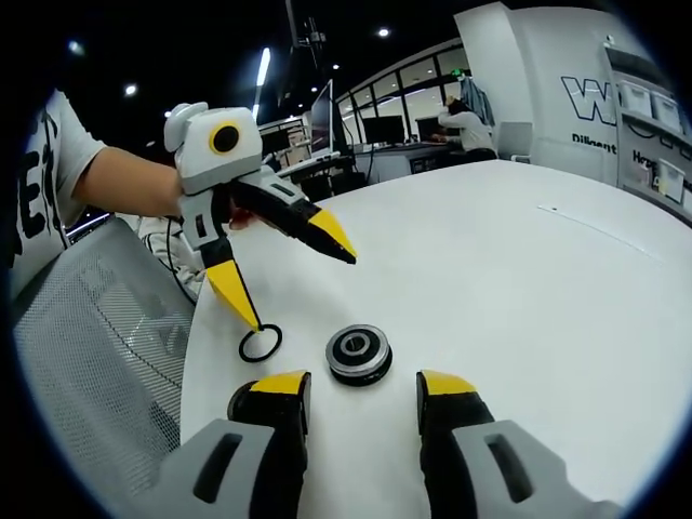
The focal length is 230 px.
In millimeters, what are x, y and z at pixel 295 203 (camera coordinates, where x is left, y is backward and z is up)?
(50, -181, 51)

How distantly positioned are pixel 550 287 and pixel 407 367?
6.30 inches

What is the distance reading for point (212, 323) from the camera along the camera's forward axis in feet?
0.733

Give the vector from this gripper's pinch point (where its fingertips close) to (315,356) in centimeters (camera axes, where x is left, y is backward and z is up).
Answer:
(3.5, -3.8, -0.7)

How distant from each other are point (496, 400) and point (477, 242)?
0.672 feet

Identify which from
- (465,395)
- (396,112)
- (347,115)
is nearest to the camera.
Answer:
(465,395)

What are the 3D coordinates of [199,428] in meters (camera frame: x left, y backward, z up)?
(0.117, -0.107, -0.122)

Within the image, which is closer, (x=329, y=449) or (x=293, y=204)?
(x=329, y=449)

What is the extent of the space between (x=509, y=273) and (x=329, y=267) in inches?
8.14

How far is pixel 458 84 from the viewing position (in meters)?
2.207

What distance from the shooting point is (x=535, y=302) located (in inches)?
5.97

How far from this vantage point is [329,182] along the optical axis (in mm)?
3218

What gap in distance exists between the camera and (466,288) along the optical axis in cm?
19.3

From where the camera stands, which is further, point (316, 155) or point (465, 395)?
point (316, 155)

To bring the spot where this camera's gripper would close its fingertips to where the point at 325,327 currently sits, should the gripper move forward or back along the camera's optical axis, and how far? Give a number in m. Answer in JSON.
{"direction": "forward", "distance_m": 0.065}

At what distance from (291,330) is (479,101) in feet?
7.795

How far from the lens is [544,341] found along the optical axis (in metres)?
0.118

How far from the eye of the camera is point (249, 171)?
18.1cm

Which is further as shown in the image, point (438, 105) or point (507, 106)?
point (438, 105)

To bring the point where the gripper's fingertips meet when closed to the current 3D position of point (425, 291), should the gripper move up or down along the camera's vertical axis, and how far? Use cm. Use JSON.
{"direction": "up", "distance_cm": 3.8}

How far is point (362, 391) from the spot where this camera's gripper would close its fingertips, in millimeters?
19

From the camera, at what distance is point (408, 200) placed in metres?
0.463

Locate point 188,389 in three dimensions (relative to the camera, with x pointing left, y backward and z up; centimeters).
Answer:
(14.9, -14.1, -11.0)

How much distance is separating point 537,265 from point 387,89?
452.9 centimetres

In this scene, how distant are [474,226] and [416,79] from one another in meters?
3.919

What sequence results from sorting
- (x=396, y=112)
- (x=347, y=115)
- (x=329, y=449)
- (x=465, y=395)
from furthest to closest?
(x=347, y=115)
(x=396, y=112)
(x=329, y=449)
(x=465, y=395)

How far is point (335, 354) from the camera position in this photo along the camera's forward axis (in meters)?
0.142
